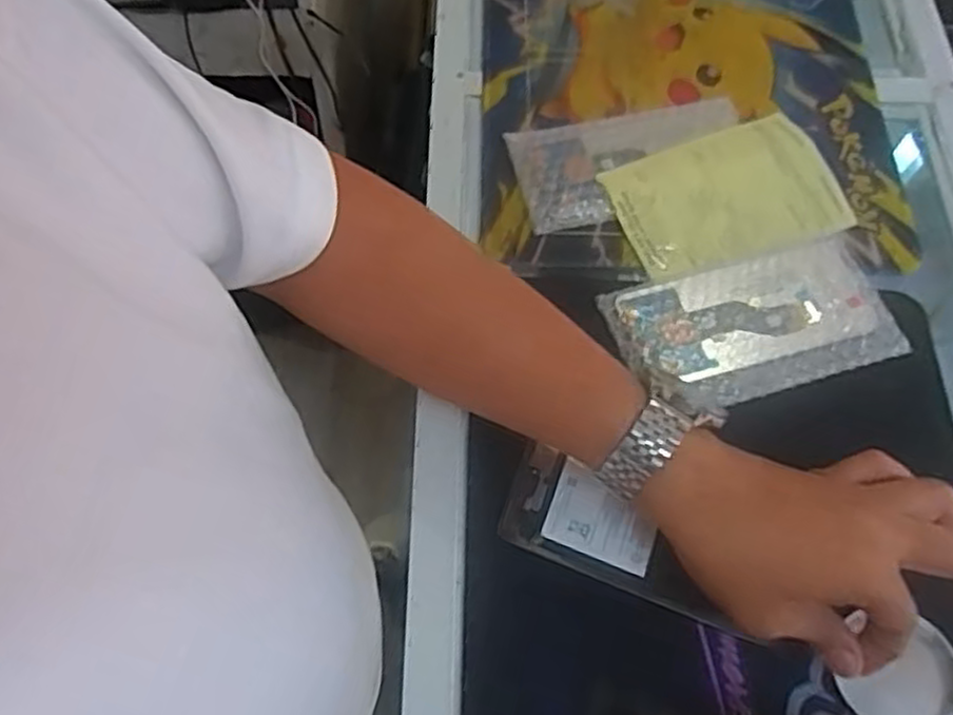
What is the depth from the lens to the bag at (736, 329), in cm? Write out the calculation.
Edges: (630, 369), (870, 279)
Physical size parallel to the image plane ≈ 16.7 cm
Size in the image = √((870 - 630)² + (369 - 279)²) = 256 px
Focal length ≈ 770 px
Depth = focal length × physical size / size in the image = 770 × 16.7 / 256 = 50.2 cm
